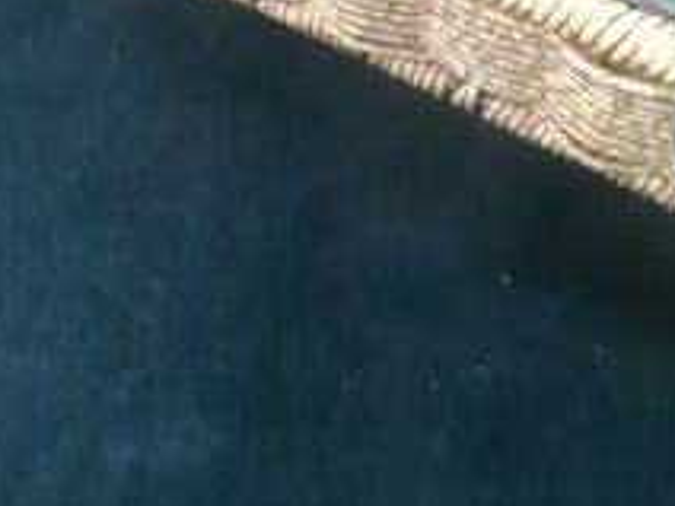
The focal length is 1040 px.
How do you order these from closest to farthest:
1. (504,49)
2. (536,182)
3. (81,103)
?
1. (504,49)
2. (536,182)
3. (81,103)

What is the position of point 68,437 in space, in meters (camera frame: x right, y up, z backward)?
(-0.061, -0.042, -0.236)

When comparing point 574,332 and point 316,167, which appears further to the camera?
point 316,167

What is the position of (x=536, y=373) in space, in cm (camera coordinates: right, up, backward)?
(4.0, -2.4, -22.3)

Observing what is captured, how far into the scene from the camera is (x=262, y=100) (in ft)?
0.825

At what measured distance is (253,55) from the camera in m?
0.256

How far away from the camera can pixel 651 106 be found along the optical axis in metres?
0.188

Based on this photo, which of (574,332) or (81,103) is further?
(81,103)

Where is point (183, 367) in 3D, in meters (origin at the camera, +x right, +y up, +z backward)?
(-0.035, -0.026, -0.236)

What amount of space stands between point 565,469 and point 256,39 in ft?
0.402

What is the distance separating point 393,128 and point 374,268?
3.4 centimetres

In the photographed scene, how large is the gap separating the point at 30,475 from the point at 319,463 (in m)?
0.066

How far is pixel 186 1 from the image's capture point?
0.864ft

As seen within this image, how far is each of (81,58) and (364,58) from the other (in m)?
0.076

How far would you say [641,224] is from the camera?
0.748ft

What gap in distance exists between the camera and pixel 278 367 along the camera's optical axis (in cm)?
23.2

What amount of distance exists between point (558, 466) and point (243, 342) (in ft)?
0.232

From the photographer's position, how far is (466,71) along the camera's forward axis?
0.753ft

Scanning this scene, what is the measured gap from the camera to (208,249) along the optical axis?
0.796 feet

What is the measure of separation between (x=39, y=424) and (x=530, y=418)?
0.109 metres

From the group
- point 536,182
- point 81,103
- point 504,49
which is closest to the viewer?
point 504,49

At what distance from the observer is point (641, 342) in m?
0.221
